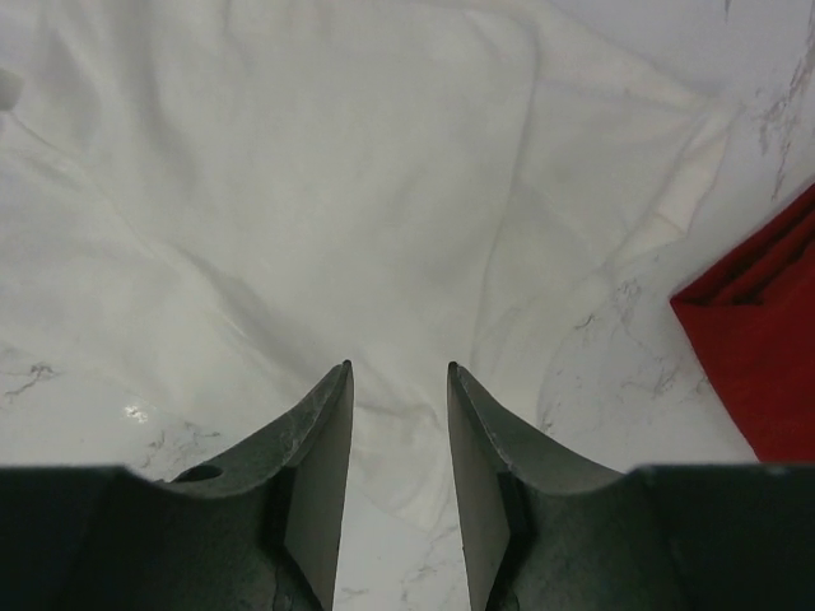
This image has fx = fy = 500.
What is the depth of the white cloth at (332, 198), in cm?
22.4
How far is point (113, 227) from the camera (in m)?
0.211
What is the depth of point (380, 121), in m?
0.217
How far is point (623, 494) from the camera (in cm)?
3.8
